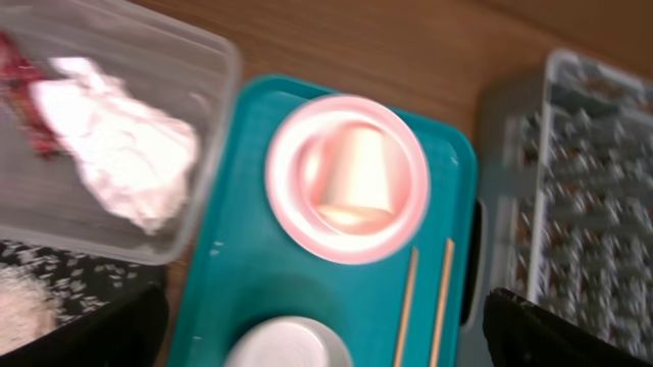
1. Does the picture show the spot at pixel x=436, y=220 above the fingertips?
yes
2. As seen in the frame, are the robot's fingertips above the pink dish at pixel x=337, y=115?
no
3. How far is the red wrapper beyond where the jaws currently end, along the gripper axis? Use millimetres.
219
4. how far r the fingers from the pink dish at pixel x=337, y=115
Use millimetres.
309
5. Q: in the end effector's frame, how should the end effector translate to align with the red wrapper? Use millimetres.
260 to the left, 35 up
